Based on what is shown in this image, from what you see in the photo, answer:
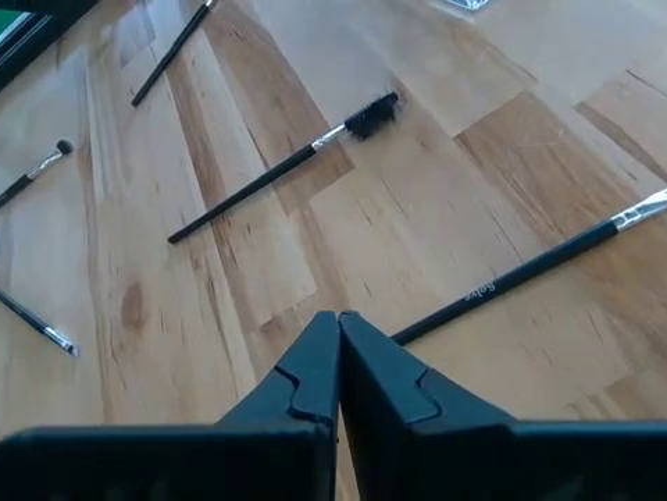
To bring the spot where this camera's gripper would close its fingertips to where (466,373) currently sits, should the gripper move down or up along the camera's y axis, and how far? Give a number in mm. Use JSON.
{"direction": "down", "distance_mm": 25}

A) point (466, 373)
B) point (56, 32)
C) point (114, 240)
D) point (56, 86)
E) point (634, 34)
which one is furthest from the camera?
point (56, 32)

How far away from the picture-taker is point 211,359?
0.22 metres

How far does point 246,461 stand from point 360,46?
0.27 m

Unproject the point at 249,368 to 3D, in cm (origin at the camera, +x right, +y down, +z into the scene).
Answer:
(-3.9, 5.4, 20.6)

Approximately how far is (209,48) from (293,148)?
0.15 m

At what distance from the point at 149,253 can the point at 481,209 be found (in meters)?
0.19

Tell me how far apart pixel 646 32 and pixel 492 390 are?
6.31 inches

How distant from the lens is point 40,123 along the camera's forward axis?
17.06 inches

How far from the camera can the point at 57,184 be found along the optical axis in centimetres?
36.2

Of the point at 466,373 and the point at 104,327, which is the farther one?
the point at 104,327

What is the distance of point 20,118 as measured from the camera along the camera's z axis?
461 millimetres

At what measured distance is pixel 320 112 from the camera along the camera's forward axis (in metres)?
0.26

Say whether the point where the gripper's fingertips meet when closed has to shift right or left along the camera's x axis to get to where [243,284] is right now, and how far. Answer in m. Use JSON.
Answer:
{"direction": "left", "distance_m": 0.048}

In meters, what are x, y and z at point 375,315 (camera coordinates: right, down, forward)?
(0.017, 0.027, 0.191)

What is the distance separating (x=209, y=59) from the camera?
34.0cm

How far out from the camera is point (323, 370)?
0.07 meters

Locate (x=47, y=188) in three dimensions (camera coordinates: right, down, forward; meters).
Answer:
(-0.244, -0.053, 0.366)

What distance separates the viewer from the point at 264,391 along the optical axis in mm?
66

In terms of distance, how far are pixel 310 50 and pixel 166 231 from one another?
147 millimetres

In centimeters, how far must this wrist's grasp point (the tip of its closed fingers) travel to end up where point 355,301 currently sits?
8.9

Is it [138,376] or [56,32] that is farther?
[56,32]

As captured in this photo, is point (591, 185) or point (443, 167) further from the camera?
point (443, 167)

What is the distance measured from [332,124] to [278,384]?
0.671 feet

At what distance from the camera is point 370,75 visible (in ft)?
0.84

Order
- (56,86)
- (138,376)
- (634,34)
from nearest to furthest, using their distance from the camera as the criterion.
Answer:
(634,34), (138,376), (56,86)

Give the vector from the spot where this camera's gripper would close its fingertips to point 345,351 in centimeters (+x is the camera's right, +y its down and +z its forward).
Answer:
(0.0, 0.0, -2.4)
